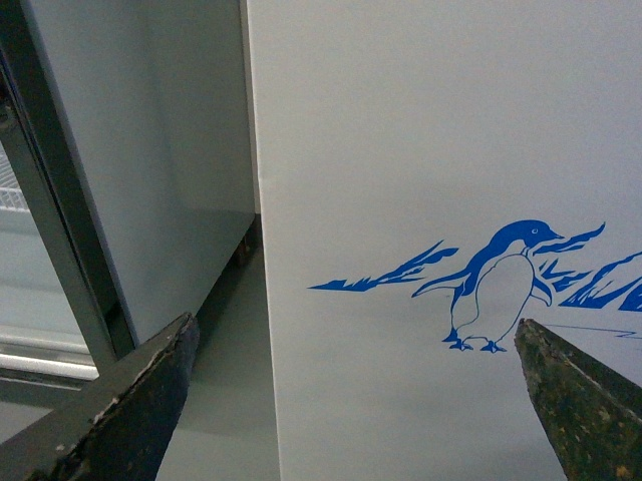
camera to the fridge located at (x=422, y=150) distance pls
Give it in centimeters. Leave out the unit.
23.1
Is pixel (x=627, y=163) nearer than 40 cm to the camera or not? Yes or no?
yes
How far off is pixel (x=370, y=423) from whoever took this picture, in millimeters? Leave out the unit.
379
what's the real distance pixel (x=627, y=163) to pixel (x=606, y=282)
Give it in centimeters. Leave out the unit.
8.5
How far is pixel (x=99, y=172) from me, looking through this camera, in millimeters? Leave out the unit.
428
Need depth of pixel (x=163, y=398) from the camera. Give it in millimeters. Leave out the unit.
81
